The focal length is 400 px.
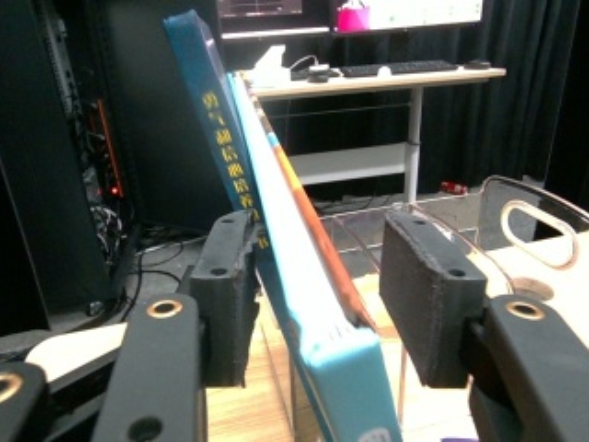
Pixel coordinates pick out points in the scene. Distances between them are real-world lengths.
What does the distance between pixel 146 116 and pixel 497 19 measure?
6.048 ft

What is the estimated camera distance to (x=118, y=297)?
4.873ft

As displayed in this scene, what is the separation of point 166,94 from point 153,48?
6.87 inches

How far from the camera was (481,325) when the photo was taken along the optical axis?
7.2cm

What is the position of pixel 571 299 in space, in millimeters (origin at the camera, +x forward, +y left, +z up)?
(324, -221, -62)

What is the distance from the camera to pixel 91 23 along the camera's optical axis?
1.548 m

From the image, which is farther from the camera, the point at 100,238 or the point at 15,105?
the point at 100,238

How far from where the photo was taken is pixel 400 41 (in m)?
1.914

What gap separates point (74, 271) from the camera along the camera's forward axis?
1.381m

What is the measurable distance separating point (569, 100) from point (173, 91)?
136.1 centimetres

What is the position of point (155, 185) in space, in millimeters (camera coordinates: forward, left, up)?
(1815, 640, 165)

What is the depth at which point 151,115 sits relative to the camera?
165.4cm

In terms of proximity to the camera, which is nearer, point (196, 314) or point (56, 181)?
point (196, 314)

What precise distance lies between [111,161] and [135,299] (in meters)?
0.636

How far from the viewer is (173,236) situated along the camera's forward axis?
201.2 cm

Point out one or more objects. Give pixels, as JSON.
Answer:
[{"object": "book", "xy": [295, 277]}]

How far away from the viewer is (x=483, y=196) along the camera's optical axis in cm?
39.6

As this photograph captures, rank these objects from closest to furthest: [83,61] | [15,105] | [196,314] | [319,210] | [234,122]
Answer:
[196,314] < [234,122] < [15,105] < [83,61] < [319,210]
